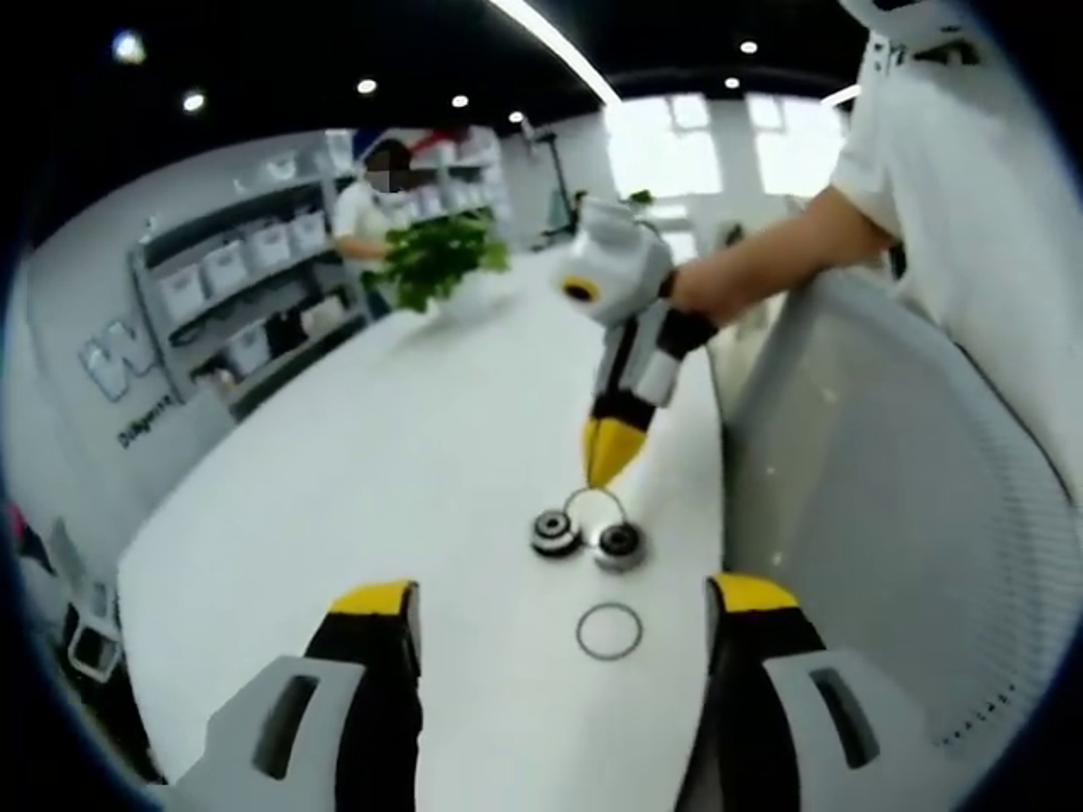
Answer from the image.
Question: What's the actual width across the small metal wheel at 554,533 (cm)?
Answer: 4

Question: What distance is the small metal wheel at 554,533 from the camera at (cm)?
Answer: 27

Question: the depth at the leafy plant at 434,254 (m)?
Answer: 0.75

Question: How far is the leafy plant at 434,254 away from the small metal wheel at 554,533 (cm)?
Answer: 73

